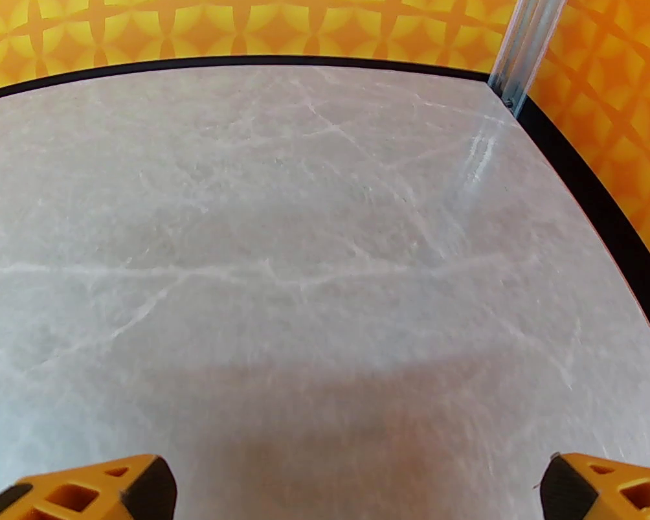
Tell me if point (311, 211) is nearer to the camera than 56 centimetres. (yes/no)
yes
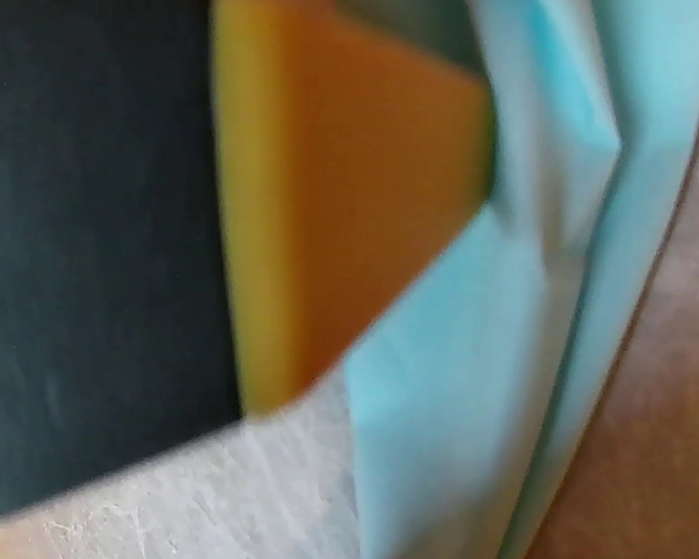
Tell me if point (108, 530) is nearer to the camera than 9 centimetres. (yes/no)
no
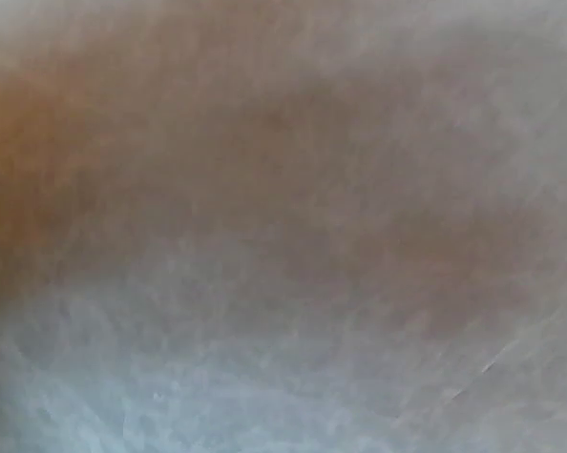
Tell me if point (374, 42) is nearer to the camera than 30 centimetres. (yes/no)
yes
